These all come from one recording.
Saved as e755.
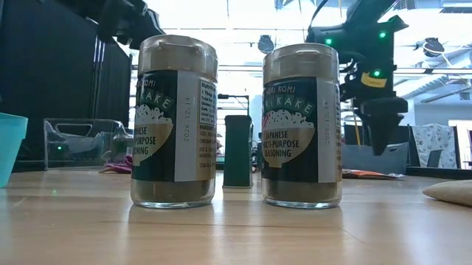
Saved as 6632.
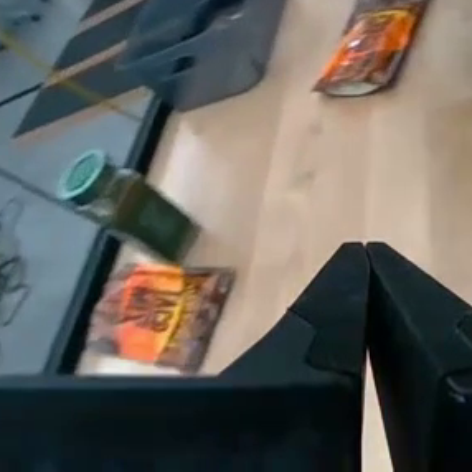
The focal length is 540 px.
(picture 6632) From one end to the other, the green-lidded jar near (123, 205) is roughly 11.1 cm.
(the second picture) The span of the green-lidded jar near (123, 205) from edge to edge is 4.8 cm.
